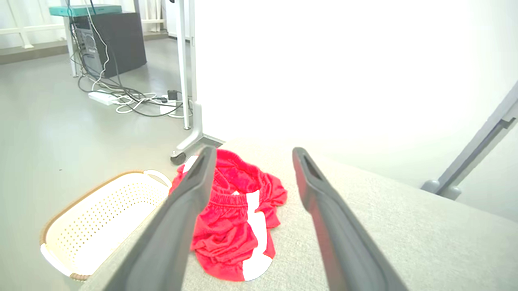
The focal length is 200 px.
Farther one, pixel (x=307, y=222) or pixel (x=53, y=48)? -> Pixel (x=53, y=48)
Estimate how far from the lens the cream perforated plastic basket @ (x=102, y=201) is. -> 602mm
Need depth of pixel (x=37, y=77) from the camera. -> 1614mm
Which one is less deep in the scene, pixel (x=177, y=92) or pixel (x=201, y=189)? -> Pixel (x=201, y=189)
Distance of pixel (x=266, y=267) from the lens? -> 251mm
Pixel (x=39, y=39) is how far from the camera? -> 1941mm
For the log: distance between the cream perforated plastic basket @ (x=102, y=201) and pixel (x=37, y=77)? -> 1896mm
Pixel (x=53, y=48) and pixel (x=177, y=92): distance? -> 1901mm
